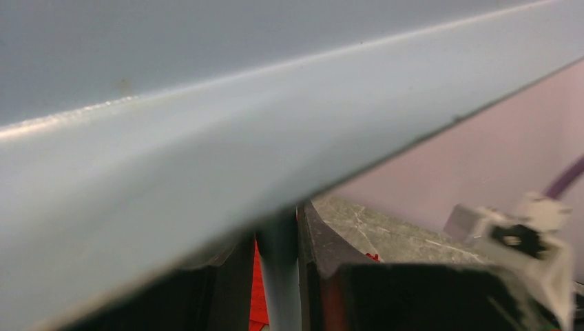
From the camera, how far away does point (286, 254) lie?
13.1 centimetres

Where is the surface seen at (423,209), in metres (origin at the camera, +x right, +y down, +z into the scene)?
(0.324, 0.104, 0.726)

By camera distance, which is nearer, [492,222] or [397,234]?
[492,222]

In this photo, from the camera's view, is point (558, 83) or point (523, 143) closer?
point (558, 83)

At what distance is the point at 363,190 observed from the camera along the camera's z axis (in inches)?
32.28

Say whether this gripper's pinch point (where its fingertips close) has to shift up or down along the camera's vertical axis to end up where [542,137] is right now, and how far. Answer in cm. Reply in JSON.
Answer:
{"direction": "up", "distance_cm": 7.0}

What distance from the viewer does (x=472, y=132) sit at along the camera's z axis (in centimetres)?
58.9

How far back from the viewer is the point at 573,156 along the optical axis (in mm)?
504

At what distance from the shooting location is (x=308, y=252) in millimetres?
83

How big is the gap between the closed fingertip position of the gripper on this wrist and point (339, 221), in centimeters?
61.7

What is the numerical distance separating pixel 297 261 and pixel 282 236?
1.9cm

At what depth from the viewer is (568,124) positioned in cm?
49.2

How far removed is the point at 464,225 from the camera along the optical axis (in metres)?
0.202

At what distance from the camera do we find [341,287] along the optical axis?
0.145 ft

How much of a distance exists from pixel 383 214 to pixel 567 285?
0.593m

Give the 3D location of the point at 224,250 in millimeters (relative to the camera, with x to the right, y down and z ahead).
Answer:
(-18, 23, 82)

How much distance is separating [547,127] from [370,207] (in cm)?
40.5

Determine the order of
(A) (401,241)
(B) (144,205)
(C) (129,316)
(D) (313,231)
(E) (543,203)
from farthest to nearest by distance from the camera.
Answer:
1. (A) (401,241)
2. (E) (543,203)
3. (D) (313,231)
4. (B) (144,205)
5. (C) (129,316)

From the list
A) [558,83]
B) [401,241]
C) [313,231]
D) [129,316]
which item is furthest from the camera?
[401,241]

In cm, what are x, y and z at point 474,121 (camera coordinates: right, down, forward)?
(36.0, -9.0, 58.1)

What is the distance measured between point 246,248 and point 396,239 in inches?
25.03

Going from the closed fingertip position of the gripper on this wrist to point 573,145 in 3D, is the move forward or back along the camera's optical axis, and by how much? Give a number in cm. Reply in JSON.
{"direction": "forward", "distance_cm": 35.0}

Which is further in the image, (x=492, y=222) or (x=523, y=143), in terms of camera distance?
(x=523, y=143)

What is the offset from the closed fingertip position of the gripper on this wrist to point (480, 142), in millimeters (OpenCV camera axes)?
(383, -67, 439)

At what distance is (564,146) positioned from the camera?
50.7 centimetres
